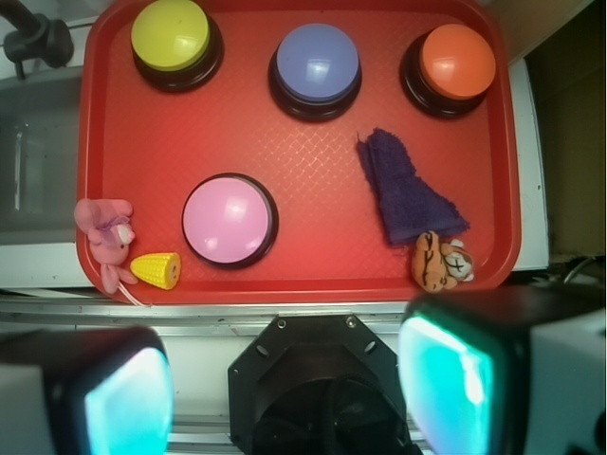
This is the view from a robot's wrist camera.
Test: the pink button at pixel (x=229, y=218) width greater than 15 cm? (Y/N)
N
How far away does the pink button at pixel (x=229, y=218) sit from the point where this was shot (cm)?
26.2 cm
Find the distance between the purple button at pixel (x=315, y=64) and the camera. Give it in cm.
26.6 cm
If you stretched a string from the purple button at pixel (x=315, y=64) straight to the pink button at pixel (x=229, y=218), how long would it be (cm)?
15.2 cm
